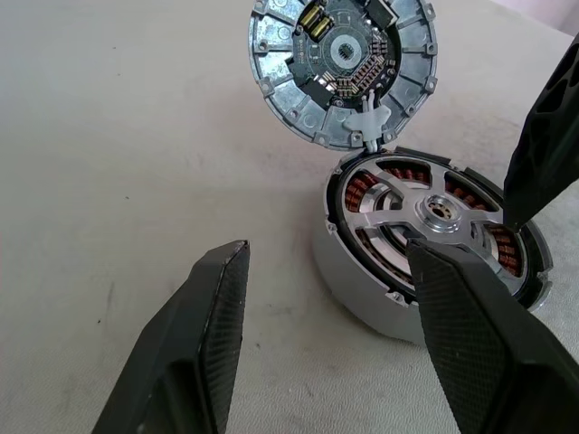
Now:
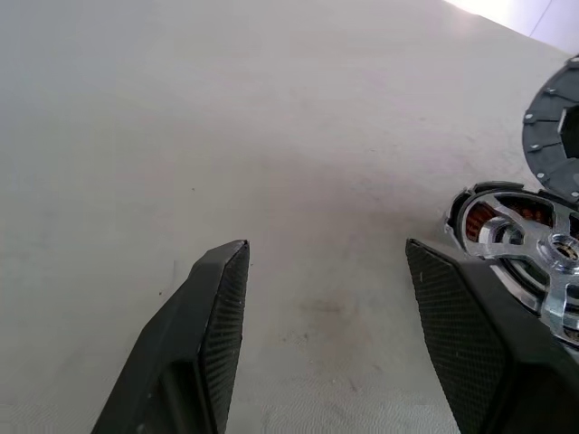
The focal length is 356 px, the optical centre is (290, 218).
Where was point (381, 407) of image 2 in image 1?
[339, 408]
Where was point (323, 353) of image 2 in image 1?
[276, 361]
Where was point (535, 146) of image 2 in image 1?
moved
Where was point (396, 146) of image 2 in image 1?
hidden
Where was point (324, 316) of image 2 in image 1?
[274, 321]
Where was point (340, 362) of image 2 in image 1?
[295, 368]
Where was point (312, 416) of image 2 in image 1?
[270, 431]
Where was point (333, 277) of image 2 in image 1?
[281, 277]
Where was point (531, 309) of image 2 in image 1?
hidden
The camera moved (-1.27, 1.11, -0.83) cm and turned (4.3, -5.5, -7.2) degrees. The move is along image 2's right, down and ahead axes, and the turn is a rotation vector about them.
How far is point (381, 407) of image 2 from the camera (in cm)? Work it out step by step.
Match in image 1: (339, 408)
Lens distortion: small
Corrected for the turn = (339, 408) rotated by (-4.3, 5.5, 7.2) degrees = (350, 454)
Disparity in y = 454 - 407 = 47 px
Pixels from centre = 454 - 218 = 236 px
Depth = (focal length * move down - pixels from centre * move ahead) / disparity = (356 * 1.11 - 236 * (-0.83)) / 47 = (395.16 - (-195.88)) / 47 = 591.04 / 47 = 12.6 cm
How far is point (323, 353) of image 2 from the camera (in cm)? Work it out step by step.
Match in image 1: (276, 361)
Lens distortion: small
Corrected for the turn = (276, 361) rotated by (-4.3, 5.5, 7.2) degrees = (290, 392)
Disparity in y = 392 - 353 = 39 px
Pixels from centre = 392 - 218 = 174 px
Depth = (focal length * move down - pixels from centre * move ahead) / disparity = (356 * 1.11 - 174 * (-0.83)) / 39 = (395.16 - (-144.42)) / 39 = 539.58 / 39 = 13.8 cm
